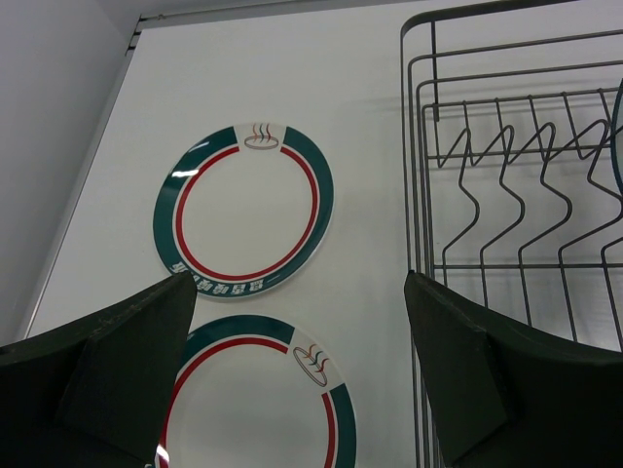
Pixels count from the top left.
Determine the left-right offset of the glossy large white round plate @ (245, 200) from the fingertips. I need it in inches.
Measured sideways from the fingers, the position of the glossy large white round plate @ (245, 200) is 2.6 in left.

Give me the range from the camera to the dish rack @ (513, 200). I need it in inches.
In this image, the depth of the dish rack is roughly 13.9 in.

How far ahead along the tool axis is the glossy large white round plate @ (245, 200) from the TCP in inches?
In the pointing direction, the distance still to close between the jaws and the glossy large white round plate @ (245, 200) is 8.4 in.

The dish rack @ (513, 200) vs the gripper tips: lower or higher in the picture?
The dish rack @ (513, 200) is higher in the picture.

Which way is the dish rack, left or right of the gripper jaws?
For alignment with the dish rack, the direction of travel is right.

